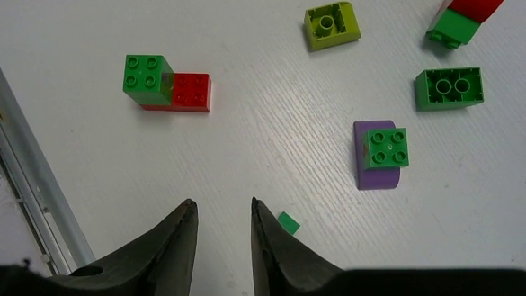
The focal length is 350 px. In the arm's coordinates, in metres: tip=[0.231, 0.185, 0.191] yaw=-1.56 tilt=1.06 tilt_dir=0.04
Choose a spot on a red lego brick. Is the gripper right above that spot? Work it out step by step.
Red lego brick: pixel (470, 1)
Spot straight below the gripper: (243, 219)
Gap right in the picture ≈ 0.188 m
Gap up in the picture ≈ 0.175 m
Picture right, in the arm's axes = (cos(yaw), sin(yaw)) = (cos(-1.56), sin(-1.56)) = (0.011, -1.000)
Picture up, in the arm's axes = (-sin(yaw), cos(yaw)) = (1.000, 0.011)
Move = gap right · picture right + gap up · picture up = 0.188 · (0.011, -1.000) + 0.175 · (1.000, 0.011) = (0.177, -0.186) m
Goal = tip + move = (0.231, 0.185) + (0.177, -0.186) = (0.408, -0.001) m
Length of the move = √(0.177² + (-0.186)²) = 0.257 m
Lined up (within 0.02 m)? 0.257 ≥ 0.02, so no
